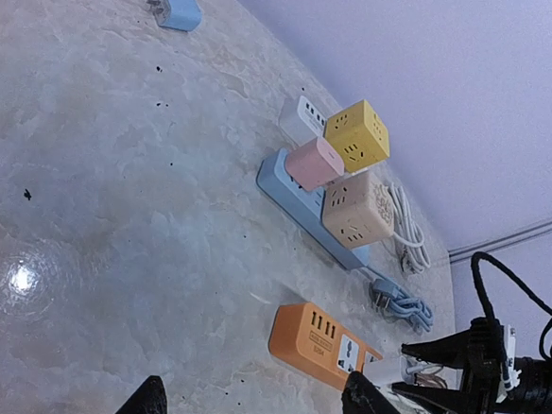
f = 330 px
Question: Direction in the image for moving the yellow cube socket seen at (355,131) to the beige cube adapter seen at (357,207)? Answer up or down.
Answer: Down.

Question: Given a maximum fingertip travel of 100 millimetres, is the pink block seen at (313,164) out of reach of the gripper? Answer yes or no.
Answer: Yes.

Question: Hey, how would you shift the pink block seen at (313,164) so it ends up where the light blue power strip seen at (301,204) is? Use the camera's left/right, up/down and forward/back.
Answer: 9 millimetres to the left, then 36 millimetres down, then 23 millimetres forward.

